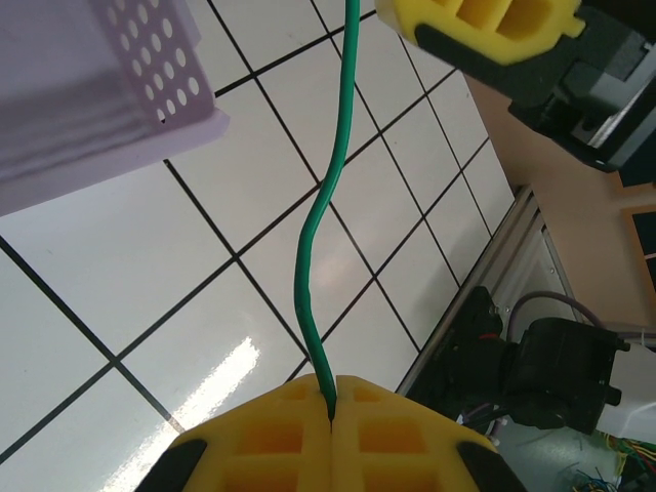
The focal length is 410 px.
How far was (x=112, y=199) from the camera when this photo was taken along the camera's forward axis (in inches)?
9.49

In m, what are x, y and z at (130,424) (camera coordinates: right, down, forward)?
(-0.116, 0.104, 0.238)

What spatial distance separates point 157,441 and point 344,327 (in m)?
0.17

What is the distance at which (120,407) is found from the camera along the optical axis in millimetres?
235

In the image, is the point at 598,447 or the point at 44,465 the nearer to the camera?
the point at 44,465

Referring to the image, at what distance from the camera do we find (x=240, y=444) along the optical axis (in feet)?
0.21

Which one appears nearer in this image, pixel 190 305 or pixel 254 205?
pixel 190 305

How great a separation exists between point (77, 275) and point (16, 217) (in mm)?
41

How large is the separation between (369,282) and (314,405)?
0.983 ft

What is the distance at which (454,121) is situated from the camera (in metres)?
0.48

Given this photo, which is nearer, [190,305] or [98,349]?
[98,349]

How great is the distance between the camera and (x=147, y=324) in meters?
0.25

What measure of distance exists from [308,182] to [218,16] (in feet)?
0.46

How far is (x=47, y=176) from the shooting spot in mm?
151

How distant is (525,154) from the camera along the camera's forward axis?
0.58 m

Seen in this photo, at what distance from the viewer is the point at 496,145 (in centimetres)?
59.3

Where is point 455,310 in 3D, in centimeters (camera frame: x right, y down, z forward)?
(14.4, 6.9, 45.0)

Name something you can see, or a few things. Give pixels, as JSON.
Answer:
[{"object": "green cable", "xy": [305, 269]}]
